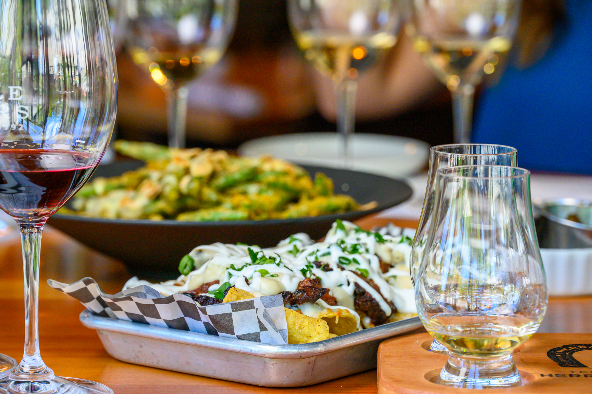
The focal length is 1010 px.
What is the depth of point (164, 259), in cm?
77.1
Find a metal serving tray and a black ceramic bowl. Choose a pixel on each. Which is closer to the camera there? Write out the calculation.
Metal serving tray: at (243, 353), depth ≈ 55.9 cm
Black ceramic bowl: at (189, 234), depth ≈ 74.6 cm
Comparison: 55.9 < 74.6
Closer: metal serving tray
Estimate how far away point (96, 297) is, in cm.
59.9
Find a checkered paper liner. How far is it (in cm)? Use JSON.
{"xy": [186, 311], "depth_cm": 57.1}
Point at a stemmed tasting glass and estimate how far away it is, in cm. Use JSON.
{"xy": [481, 274], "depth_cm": 52.7}
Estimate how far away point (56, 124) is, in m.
0.543
